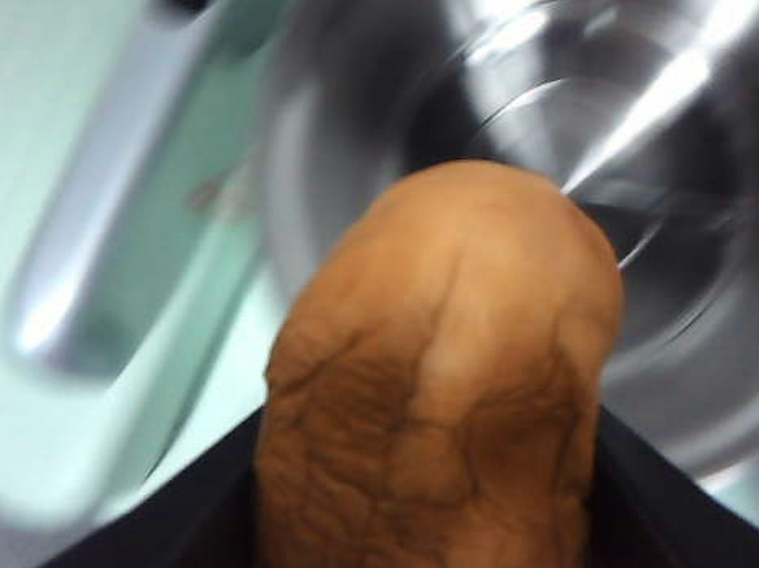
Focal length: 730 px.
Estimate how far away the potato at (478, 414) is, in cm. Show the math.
Actual span ≈ 4.1 cm
Edges: (268, 383), (595, 432)
Span in the image = √((595 − 268)² + (432 − 383)²) = 331 px
Distance = focal length × actual span ÷ span in the image = 730 × 4.1 ÷ 331 = 9.0 cm
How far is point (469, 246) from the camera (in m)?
0.092
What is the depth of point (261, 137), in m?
0.173
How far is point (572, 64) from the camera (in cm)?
21.8
